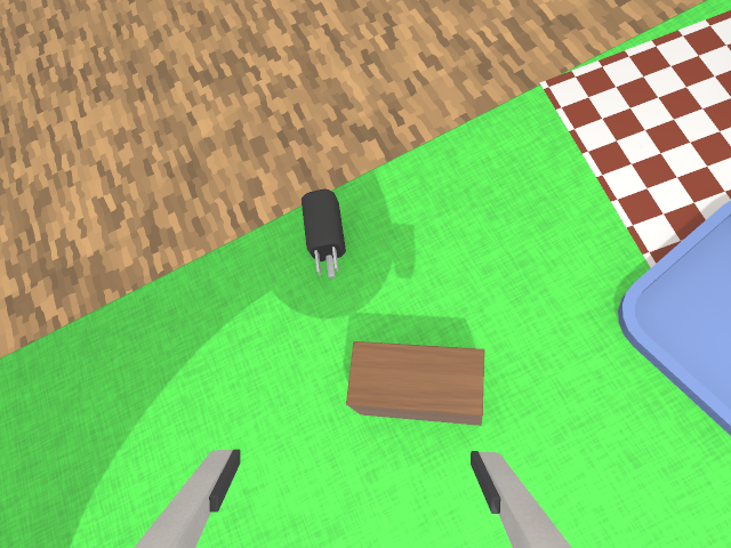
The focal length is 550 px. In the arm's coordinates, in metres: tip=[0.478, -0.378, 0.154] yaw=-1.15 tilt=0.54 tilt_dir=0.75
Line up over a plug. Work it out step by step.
Plug: pixel (323, 228)
Going straight down, the gripper lands at: (413, 475)
Gap right in the image ~ -0.054 m
Gap up in the image ~ 0.160 m
Image right, in the arm's axes = (cos(yaw), sin(yaw)) = (cos(-1.15), sin(-1.15)) = (0.408, -0.913)
Image up, in the arm's axes = (-sin(yaw), cos(yaw)) = (0.913, 0.408)
Move = gap right * image right + gap up * image up = -0.054 * (0.408, -0.913) + 0.160 * (0.913, 0.408) = (0.124, 0.115) m
Target = tip + move = (0.478, -0.378) + (0.124, 0.115) = (0.602, -0.263) m
Distance to move = sqrt(0.124**2 + 0.115**2) = 0.169 m
Already lined up (within 0.02 m)? 0.169 >= 0.02, so no
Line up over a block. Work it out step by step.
Block: pixel (417, 383)
Going straight down, the gripper lands at: (413, 475)
Gap right in the image ~ 0.009 m
Gap up in the image ~ 0.049 m
Image right, in the arm's axes = (cos(yaw), sin(yaw)) = (cos(-1.15), sin(-1.15)) = (0.408, -0.913)
Image up, in the arm's axes = (-sin(yaw), cos(yaw)) = (0.913, 0.408)
Move = gap right * image right + gap up * image up = 0.009 * (0.408, -0.913) + 0.049 * (0.913, 0.408) = (0.048, 0.012) m
Target = tip + move = (0.478, -0.378) + (0.048, 0.012) = (0.526, -0.366) m
Distance to move = sqrt(0.048**2 + 0.012**2) = 0.049 m
Already lined up (within 0.02 m)? 0.049 >= 0.02, so no
